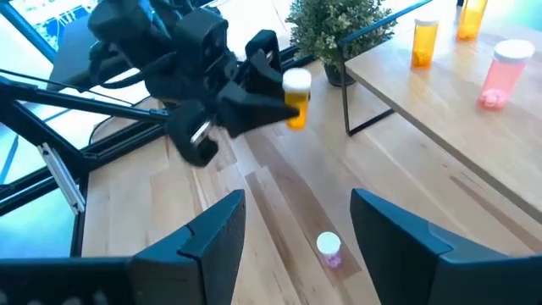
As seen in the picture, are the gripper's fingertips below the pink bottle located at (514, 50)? yes
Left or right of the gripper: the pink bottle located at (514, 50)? right
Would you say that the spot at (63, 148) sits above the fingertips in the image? yes
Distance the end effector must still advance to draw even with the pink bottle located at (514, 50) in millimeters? 156
